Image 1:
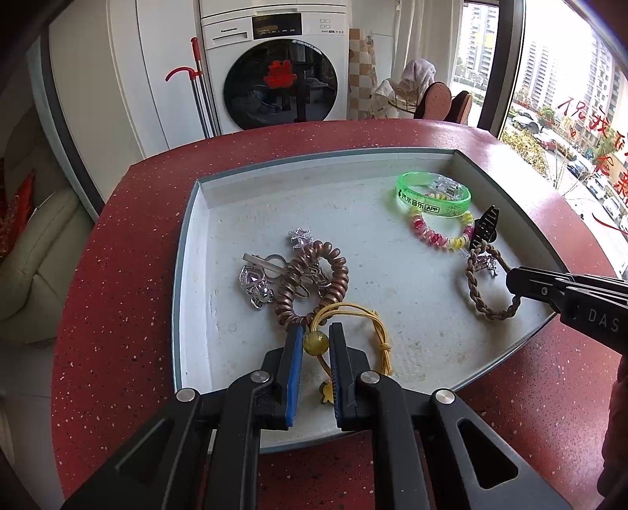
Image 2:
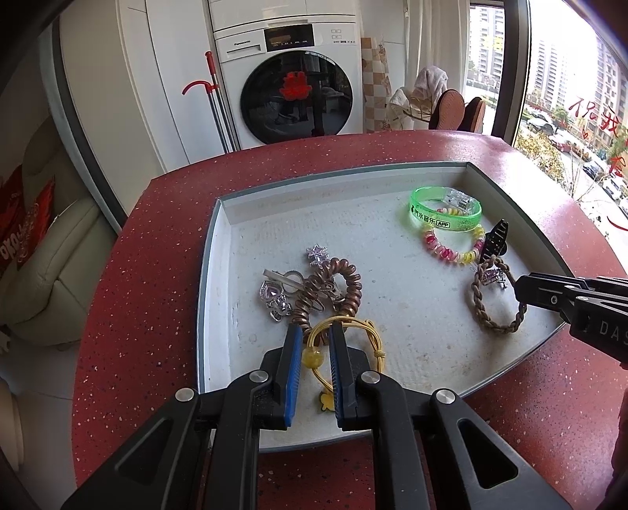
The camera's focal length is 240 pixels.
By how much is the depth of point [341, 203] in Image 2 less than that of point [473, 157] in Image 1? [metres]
0.059 meters
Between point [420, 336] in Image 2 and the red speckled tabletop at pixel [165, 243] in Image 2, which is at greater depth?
the red speckled tabletop at pixel [165, 243] in Image 2
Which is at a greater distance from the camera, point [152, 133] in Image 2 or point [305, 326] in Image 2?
point [152, 133] in Image 2
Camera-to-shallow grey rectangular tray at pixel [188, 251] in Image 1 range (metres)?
approximately 0.152 meters
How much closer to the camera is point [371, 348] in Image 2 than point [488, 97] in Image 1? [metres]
0.460 meters
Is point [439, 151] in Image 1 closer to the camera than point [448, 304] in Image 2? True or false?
false
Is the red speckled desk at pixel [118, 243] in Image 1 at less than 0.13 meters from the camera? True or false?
false
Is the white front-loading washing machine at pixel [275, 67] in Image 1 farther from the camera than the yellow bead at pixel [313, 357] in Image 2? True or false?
true
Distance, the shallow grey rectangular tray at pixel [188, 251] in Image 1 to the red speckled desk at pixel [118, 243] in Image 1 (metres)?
approximately 0.141 meters
